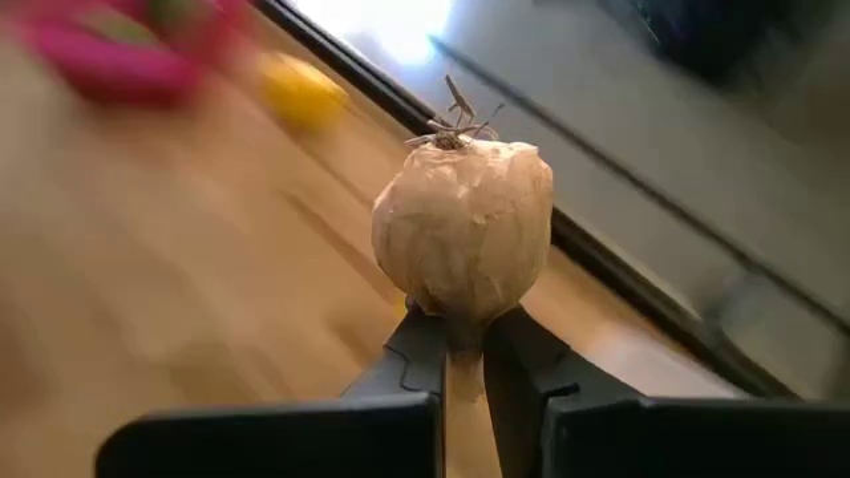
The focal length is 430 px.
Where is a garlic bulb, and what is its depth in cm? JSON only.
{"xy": [461, 213], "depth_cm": 8.6}
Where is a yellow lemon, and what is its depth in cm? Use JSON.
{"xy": [302, 93], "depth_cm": 36.5}
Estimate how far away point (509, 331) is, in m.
0.083
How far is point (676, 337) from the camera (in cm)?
32.4
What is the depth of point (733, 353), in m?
0.302
